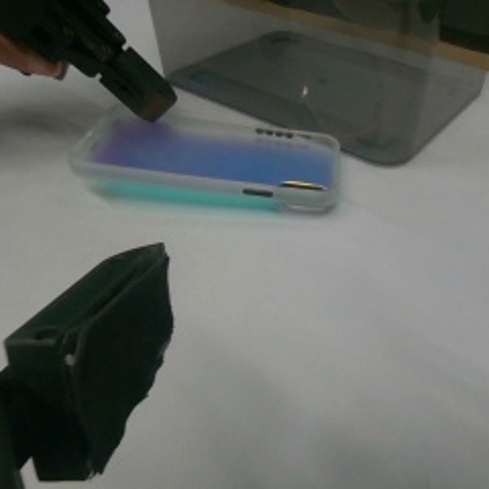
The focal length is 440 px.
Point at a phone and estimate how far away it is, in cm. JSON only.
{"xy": [186, 153], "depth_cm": 27.7}
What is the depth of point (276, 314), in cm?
19.5
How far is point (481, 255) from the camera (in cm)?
22.5
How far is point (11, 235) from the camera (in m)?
0.229
